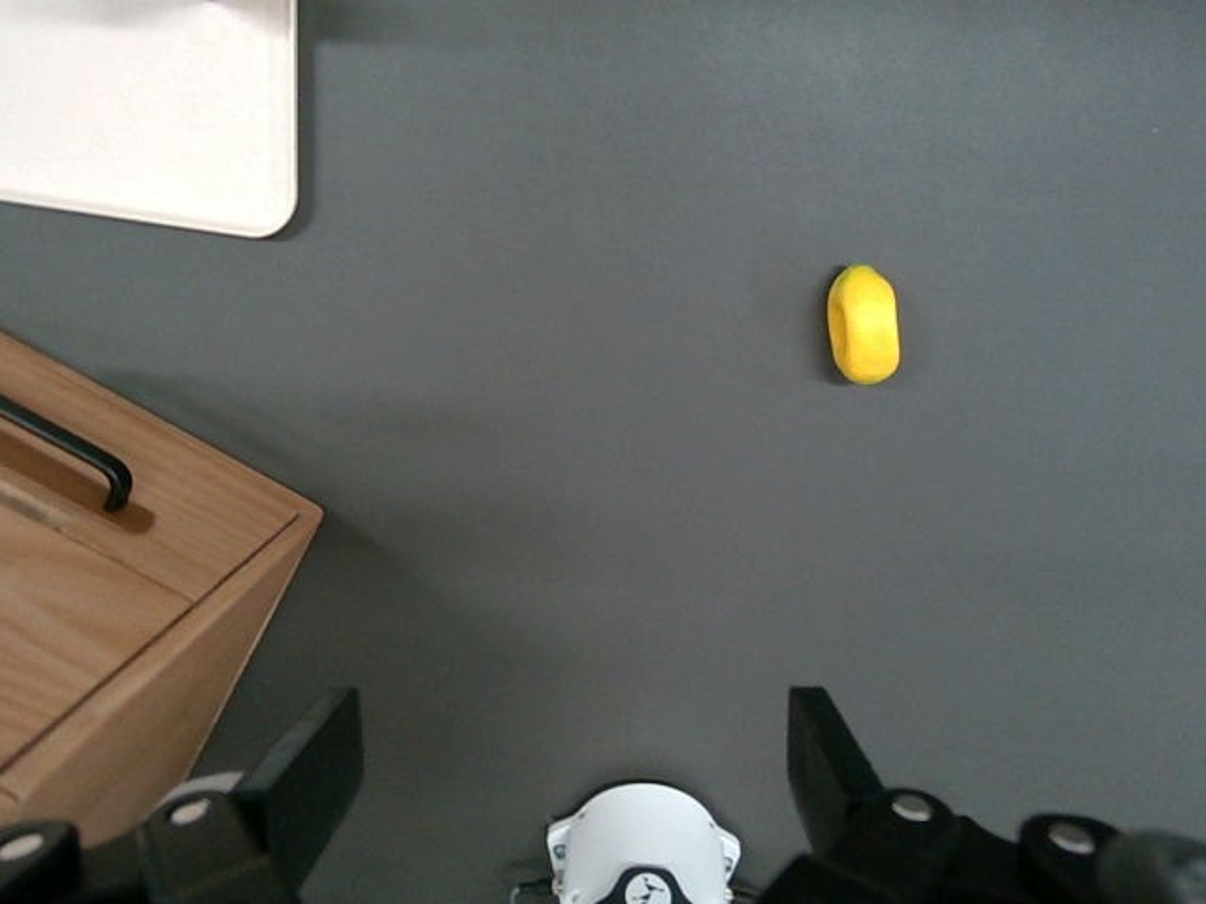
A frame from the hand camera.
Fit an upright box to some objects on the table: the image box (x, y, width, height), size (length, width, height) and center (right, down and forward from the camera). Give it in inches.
- yellow block: [827, 264, 74, 120]; [3.1, 1.6, 2.1]; [7.1, -3.6, 20.2] in

